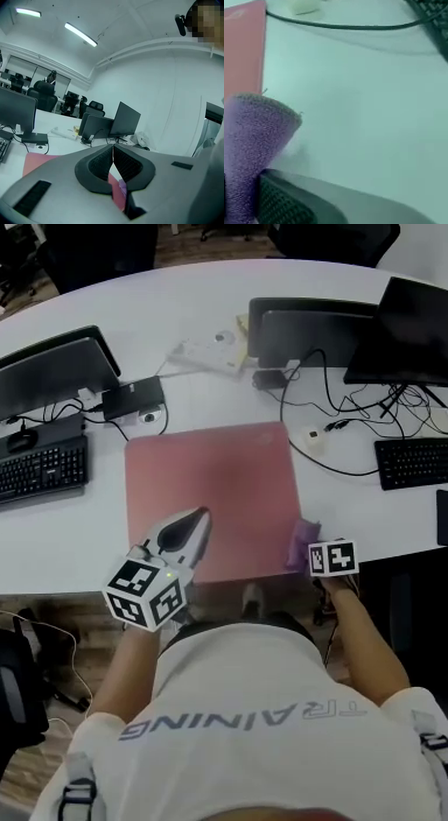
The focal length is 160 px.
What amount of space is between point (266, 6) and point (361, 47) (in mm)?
198

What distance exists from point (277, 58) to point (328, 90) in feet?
0.254

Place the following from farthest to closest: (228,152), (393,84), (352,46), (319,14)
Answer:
(319,14) → (352,46) → (393,84) → (228,152)

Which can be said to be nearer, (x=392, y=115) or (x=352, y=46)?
(x=392, y=115)

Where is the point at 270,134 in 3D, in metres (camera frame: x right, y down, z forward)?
(-0.038, 0.014, 0.095)

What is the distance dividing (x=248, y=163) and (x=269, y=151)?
0.015 meters

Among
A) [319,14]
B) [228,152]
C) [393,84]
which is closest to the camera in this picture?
[228,152]

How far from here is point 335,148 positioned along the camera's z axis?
0.153m

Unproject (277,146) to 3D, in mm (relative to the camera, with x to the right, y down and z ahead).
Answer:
(-35, 22, 100)

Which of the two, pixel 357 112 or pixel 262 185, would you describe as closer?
pixel 262 185

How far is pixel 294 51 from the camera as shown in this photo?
203 millimetres

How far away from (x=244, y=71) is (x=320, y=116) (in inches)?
4.26

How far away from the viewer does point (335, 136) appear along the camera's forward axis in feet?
0.518

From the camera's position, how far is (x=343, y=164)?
0.148 metres

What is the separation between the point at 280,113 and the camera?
0.326ft

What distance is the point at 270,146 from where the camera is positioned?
9.6cm

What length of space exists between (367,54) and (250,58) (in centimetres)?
15.2

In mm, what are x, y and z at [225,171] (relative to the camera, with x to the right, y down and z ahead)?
(-60, 39, 79)

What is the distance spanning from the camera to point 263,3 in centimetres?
25.8

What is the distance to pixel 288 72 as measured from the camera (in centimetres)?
18.4

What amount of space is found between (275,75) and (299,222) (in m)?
0.152

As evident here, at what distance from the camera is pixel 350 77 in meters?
0.194

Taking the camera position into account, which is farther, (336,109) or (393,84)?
(393,84)
